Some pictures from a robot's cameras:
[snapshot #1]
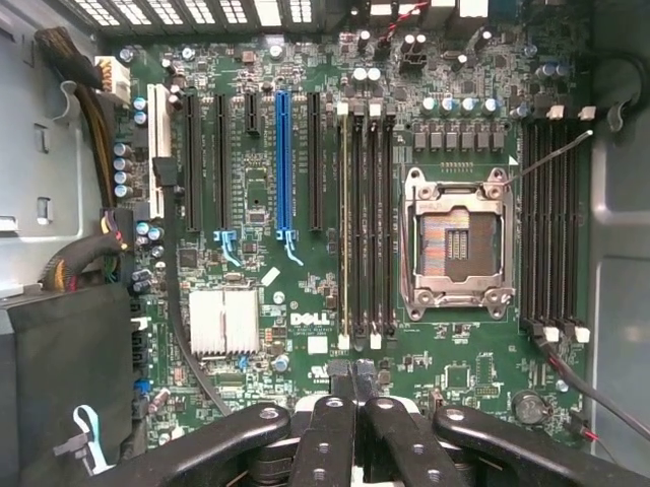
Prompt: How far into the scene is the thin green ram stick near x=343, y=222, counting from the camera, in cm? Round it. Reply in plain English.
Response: Seen from the camera, the thin green ram stick near x=343, y=222 lies at a depth of 27 cm.

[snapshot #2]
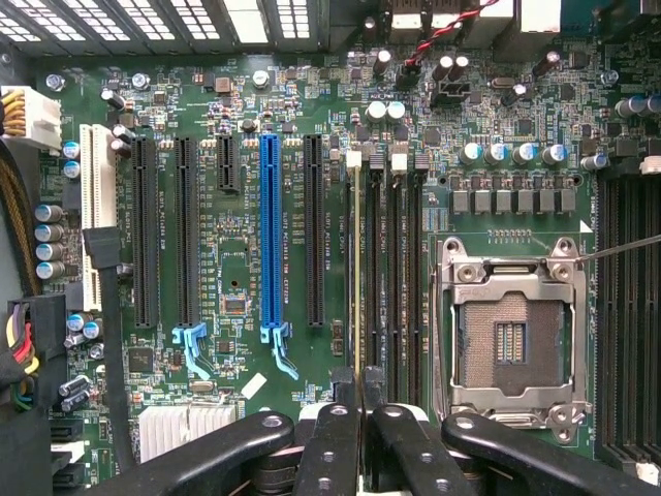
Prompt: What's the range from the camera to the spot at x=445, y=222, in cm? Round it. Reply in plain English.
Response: From where the picture was taken, the spot at x=445, y=222 is about 20 cm away.

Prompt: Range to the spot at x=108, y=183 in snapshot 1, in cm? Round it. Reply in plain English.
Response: The range from the camera to the spot at x=108, y=183 in snapshot 1 is 26 cm.

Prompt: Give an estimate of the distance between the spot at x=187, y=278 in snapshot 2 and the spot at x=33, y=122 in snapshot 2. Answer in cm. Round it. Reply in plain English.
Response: distance from the spot at x=187, y=278 in snapshot 2 to the spot at x=33, y=122 in snapshot 2 is roughly 10 cm

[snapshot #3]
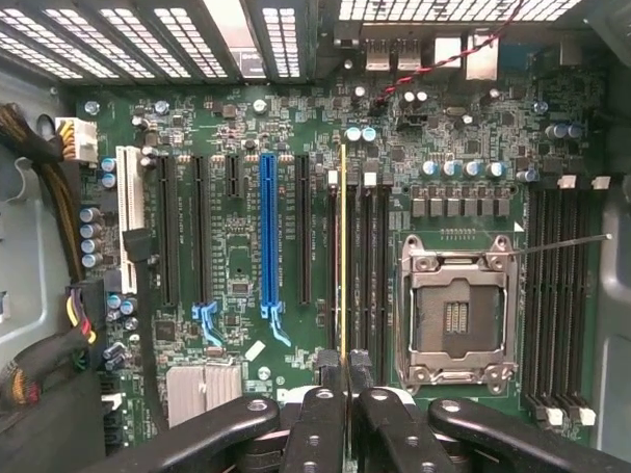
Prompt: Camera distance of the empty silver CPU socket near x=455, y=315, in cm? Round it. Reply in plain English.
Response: The empty silver CPU socket near x=455, y=315 is at a depth of 25 cm.

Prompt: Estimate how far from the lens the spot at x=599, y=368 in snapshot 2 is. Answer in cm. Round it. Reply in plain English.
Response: The depth of the spot at x=599, y=368 in snapshot 2 is 20 cm.

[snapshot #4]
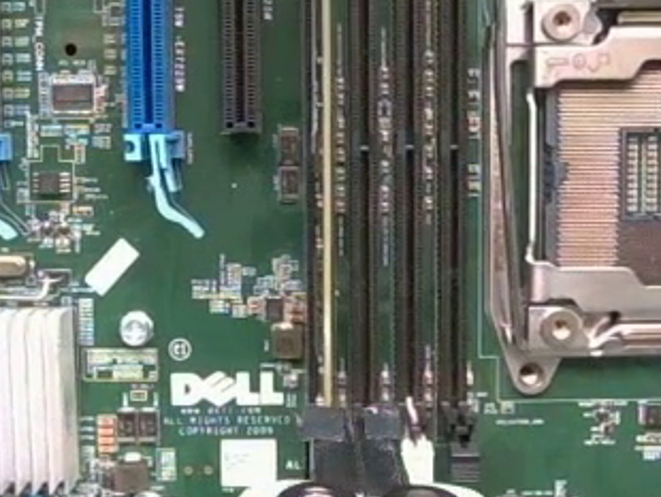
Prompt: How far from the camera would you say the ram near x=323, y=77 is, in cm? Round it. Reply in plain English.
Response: The ram near x=323, y=77 lies at roughly 19 cm from the camera.

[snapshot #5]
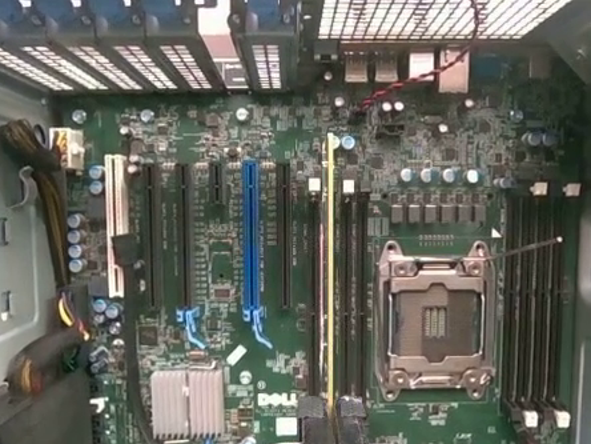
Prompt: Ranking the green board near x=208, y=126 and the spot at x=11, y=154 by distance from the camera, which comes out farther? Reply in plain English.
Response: Between the green board near x=208, y=126 and the spot at x=11, y=154, the greater distance from the camera belongs to the green board near x=208, y=126.

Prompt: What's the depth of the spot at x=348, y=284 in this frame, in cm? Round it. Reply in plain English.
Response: From the lens, the spot at x=348, y=284 is about 33 cm away.

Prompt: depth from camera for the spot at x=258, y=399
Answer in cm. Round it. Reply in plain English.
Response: The z-distance from the camera to the spot at x=258, y=399 is 33 cm.

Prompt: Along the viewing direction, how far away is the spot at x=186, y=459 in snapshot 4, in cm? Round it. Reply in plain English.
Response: The distance from the camera to the spot at x=186, y=459 in snapshot 4 is 20 cm.

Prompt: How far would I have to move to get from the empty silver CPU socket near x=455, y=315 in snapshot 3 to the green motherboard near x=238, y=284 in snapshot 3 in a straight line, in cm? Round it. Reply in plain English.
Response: As the crow flies, the empty silver CPU socket near x=455, y=315 in snapshot 3 to the green motherboard near x=238, y=284 in snapshot 3 is 14 cm.

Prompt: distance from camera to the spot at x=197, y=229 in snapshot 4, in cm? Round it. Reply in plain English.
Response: Measured from the camera, the spot at x=197, y=229 in snapshot 4 is 18 cm away.

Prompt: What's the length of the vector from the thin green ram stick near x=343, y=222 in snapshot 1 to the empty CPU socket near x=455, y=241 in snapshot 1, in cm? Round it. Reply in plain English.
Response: Measured in 3D, the distance from the thin green ram stick near x=343, y=222 in snapshot 1 to the empty CPU socket near x=455, y=241 in snapshot 1 is 8 cm.

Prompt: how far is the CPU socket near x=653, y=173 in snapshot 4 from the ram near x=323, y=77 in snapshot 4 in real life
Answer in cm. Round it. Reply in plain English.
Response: A string stretched from the ram near x=323, y=77 in snapshot 4 to the CPU socket near x=653, y=173 in snapshot 4 would measure 8 cm.

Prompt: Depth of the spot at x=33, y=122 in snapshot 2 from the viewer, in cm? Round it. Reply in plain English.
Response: The camera depth at the spot at x=33, y=122 in snapshot 2 is 18 cm.

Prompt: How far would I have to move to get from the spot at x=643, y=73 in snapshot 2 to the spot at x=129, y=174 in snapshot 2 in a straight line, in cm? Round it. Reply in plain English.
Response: The estimated distance from the spot at x=129, y=174 in snapshot 2 to the spot at x=643, y=73 in snapshot 2 is 26 cm.

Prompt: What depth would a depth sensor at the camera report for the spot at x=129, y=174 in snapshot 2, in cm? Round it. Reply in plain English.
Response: From the lens, the spot at x=129, y=174 in snapshot 2 is about 20 cm away.

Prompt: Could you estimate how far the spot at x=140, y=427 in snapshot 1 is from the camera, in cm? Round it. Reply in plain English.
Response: The distance from the camera to the spot at x=140, y=427 in snapshot 1 is 27 cm.

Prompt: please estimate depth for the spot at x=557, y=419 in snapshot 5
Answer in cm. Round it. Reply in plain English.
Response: The spot at x=557, y=419 in snapshot 5 sits 32 cm from the camera.

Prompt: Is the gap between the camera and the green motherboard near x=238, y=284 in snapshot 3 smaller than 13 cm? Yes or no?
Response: no

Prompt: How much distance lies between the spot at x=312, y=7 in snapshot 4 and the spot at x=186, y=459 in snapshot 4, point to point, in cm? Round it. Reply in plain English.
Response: From the spot at x=312, y=7 in snapshot 4 to the spot at x=186, y=459 in snapshot 4 it is 11 cm.

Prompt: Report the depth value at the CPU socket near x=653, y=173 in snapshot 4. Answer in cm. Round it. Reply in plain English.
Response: The distance from the camera to the CPU socket near x=653, y=173 in snapshot 4 is 20 cm.

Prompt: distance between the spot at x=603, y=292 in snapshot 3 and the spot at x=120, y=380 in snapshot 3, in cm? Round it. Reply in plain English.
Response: The spot at x=603, y=292 in snapshot 3 and the spot at x=120, y=380 in snapshot 3 are 31 cm apart.

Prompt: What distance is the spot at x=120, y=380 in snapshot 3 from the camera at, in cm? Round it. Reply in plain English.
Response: From the lens, the spot at x=120, y=380 in snapshot 3 is about 26 cm away.

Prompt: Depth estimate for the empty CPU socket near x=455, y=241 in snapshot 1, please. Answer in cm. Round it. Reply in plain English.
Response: Along the camera's viewing axis, the empty CPU socket near x=455, y=241 in snapshot 1 is 27 cm out.

